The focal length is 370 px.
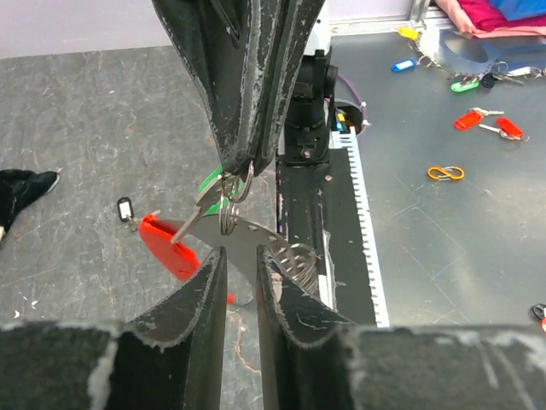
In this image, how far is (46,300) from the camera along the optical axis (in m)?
0.47

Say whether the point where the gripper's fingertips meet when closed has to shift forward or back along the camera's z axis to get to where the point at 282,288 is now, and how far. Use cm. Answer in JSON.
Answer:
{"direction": "back", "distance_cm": 5.0}

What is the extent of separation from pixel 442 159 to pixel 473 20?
35.1 cm

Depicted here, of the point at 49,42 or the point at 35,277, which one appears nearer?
the point at 35,277

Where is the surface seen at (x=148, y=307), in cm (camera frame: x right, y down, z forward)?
(-16.2, 13.4, 46.7)

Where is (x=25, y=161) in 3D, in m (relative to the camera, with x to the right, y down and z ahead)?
(-0.441, -0.078, 0.620)

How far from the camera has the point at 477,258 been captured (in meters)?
0.49

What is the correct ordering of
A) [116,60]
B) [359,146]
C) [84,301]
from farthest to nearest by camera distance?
[116,60] > [359,146] > [84,301]

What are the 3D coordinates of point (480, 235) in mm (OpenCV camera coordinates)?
(275, 40, 510)

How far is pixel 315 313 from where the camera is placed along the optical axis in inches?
3.24

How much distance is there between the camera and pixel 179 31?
4.90 inches

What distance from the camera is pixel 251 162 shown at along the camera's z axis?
11.0 cm

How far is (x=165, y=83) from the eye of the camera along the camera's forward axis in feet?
2.38

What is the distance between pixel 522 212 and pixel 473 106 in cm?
21.5

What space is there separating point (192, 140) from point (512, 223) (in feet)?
1.62

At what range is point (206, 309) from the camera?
8.3 centimetres

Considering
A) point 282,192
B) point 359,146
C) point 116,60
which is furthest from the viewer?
point 116,60

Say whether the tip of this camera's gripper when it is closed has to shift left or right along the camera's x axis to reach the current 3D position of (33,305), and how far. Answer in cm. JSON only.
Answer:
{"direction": "left", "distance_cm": 31.0}

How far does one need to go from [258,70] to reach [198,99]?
0.63 m

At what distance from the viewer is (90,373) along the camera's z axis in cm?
3.0

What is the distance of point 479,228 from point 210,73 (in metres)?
0.50

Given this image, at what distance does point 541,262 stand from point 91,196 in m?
0.64

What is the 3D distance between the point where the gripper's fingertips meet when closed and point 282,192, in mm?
417

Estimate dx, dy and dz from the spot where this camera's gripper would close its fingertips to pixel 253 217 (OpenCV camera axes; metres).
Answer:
(-0.015, -0.001, 0.390)

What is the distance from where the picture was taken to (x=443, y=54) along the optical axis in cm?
72.3

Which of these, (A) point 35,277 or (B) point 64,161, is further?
(B) point 64,161
